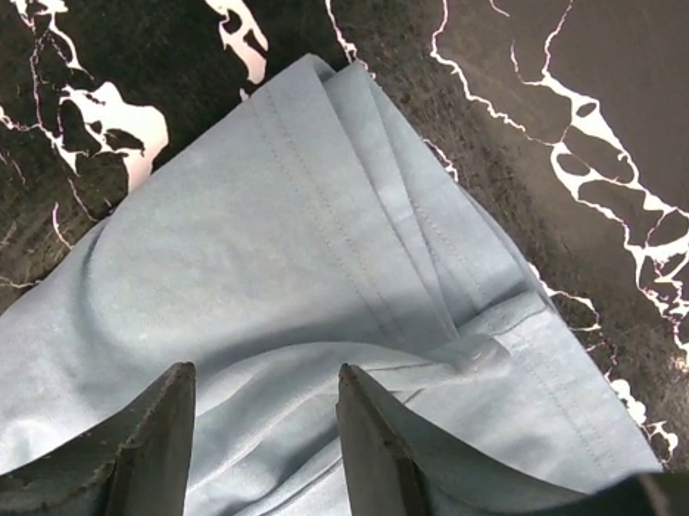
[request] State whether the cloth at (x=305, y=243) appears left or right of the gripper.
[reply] Right, no doubt.
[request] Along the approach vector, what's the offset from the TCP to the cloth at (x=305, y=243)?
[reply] 7.6 centimeters more.
